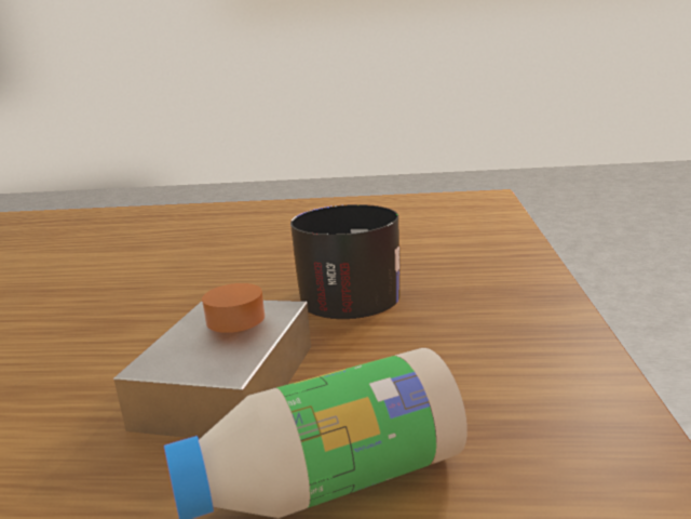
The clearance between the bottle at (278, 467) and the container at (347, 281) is 12.5cm.
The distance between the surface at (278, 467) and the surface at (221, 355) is 10.5cm.
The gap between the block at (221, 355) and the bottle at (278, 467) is 1.9cm.
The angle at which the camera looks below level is 20°.
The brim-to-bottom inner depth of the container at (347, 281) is 6.2cm.
